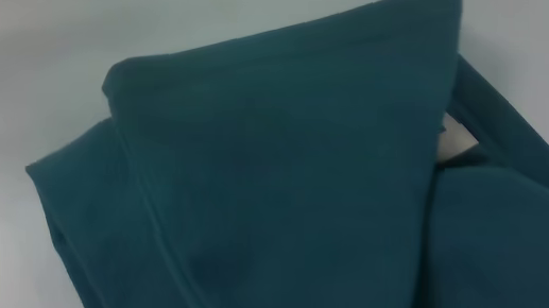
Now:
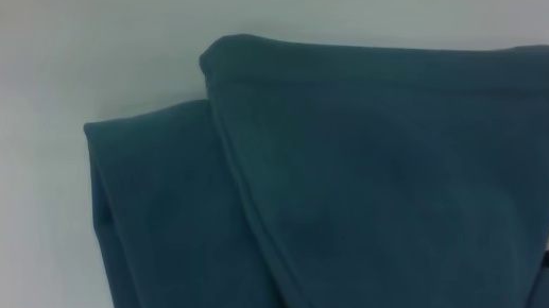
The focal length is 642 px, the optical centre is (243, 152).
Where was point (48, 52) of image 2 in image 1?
out of view
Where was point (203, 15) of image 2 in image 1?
[119, 56]
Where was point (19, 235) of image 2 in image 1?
[1, 266]
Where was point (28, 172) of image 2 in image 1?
out of view
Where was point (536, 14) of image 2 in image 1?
out of view
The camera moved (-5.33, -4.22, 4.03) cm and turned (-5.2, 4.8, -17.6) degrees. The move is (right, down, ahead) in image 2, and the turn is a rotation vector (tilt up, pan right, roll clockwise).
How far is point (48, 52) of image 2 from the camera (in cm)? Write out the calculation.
In image 1: out of view, so can't triangulate
Estimated depth ≈ 26.6 cm
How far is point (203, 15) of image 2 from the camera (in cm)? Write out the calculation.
In image 1: (119, 56)
Lens distortion: small
Corrected for the turn = (119, 56) rotated by (5.2, -4.8, 17.6) degrees = (105, -49)
Disparity in x = 105 − 203 = -98 px
Pixels from centre = 105 − 243 = -138 px
Depth = (focal length × move right − pixels from centre × move ahead) / disparity = (642 × (-5.33) − (-138) × 4.03) / (-98) = (-3421.86 − (-556.14)) / (-98) = -2865.72 / (-98) = 29.2 cm
